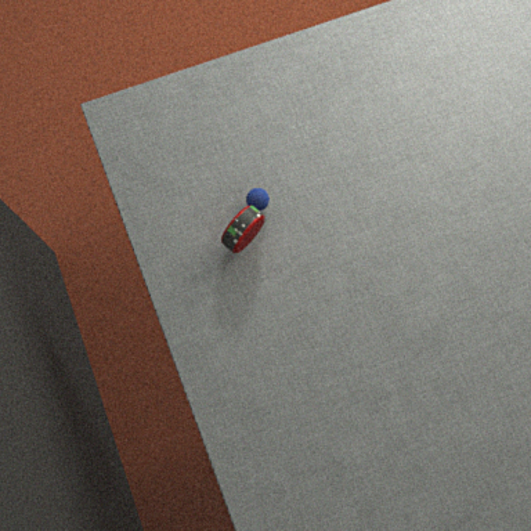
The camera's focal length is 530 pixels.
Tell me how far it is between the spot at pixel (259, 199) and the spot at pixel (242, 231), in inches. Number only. 3.6
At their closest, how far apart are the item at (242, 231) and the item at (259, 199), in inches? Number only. 0.4
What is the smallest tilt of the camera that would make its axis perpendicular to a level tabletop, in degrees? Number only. 17
